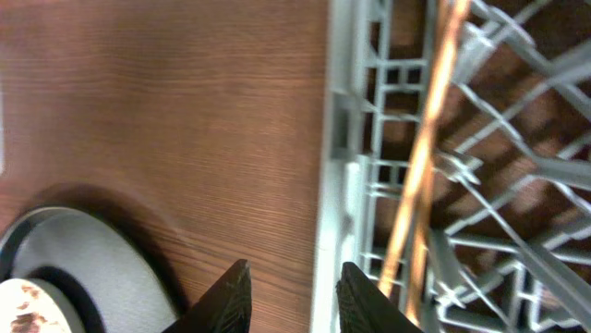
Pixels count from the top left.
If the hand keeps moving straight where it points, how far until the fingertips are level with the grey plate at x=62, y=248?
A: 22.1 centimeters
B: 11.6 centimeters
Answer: A
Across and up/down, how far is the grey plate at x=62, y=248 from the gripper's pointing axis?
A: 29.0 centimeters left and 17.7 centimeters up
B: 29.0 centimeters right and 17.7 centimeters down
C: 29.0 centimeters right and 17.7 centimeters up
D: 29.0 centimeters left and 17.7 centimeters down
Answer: D
